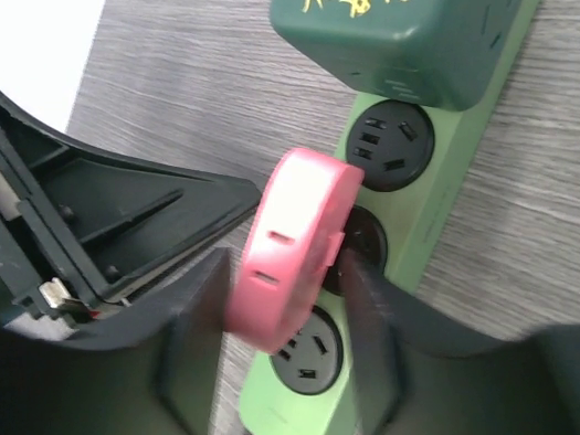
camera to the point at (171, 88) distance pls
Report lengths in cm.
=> The point at (171, 88) sits about 30.4 centimetres away.
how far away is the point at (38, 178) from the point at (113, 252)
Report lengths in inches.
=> Roughly 1.7 inches in a straight line.
